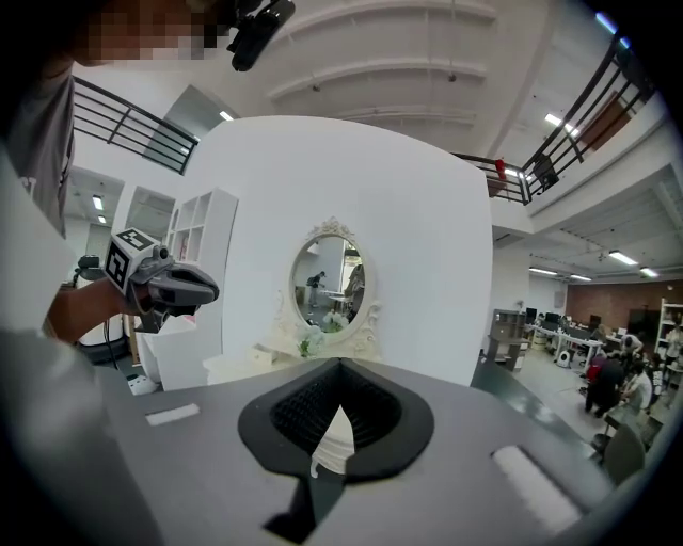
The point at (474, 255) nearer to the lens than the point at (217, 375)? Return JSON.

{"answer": false}

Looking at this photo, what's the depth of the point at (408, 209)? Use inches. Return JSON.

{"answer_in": 32.3}

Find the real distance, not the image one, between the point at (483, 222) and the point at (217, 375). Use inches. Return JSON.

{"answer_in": 63.9}

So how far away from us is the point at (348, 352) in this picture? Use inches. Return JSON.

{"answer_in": 33.6}

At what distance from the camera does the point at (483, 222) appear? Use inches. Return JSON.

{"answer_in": 28.0}

